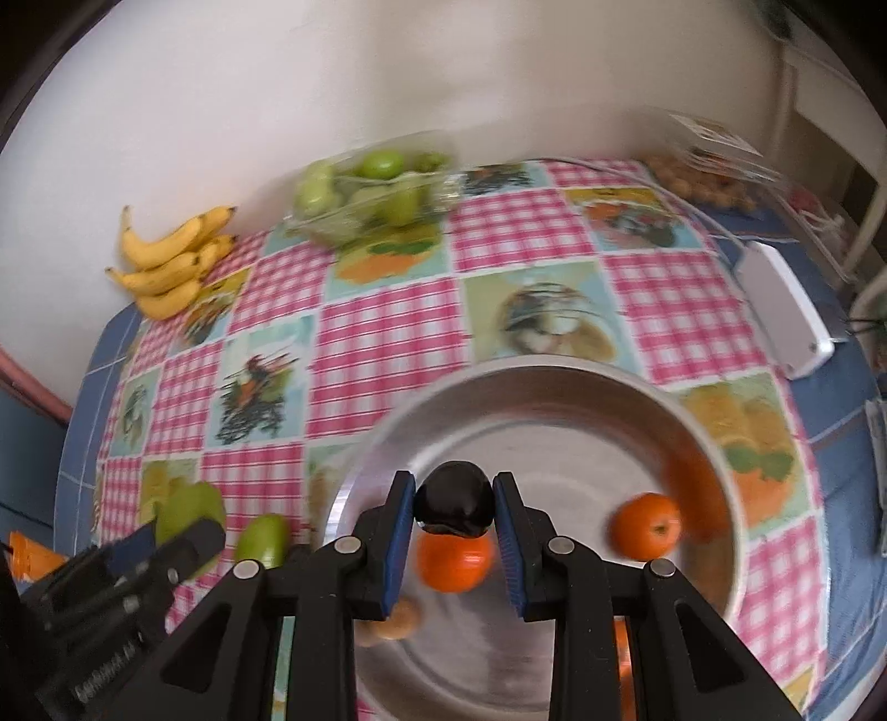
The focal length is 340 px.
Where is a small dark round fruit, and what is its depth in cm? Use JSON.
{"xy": [455, 505], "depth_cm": 10.6}
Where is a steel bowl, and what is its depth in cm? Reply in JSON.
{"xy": [555, 383], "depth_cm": 18.6}
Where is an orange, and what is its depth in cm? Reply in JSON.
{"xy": [455, 560], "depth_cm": 14.5}
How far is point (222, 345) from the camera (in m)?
0.295
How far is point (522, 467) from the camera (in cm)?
19.1
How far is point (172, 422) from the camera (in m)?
0.270
